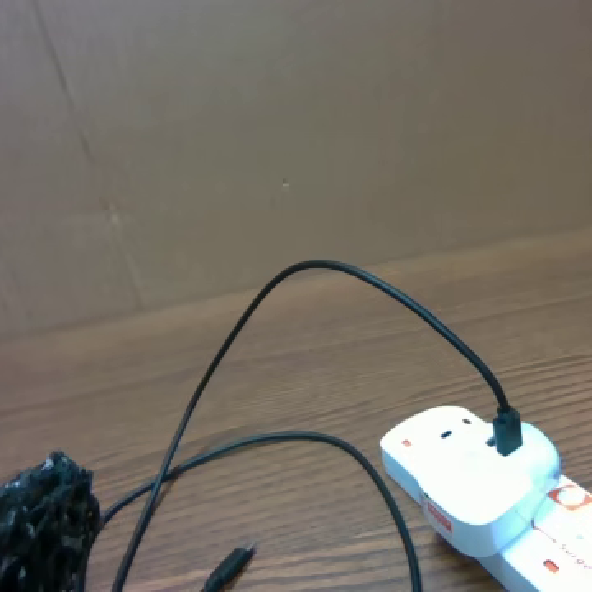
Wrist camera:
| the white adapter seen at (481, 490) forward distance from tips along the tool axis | 12 centimeters |
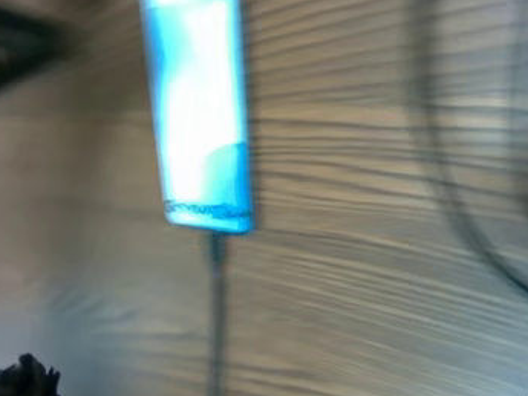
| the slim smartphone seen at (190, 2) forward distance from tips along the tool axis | 24 centimeters |
